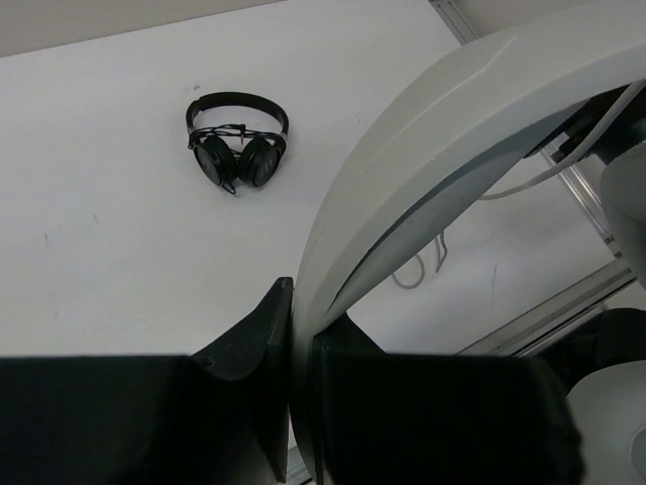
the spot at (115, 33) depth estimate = 0.651 meters
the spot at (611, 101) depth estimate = 0.279 meters
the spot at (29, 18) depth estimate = 0.573 meters
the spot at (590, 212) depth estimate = 0.693 meters
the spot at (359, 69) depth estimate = 0.717 meters
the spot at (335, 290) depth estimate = 0.087 meters
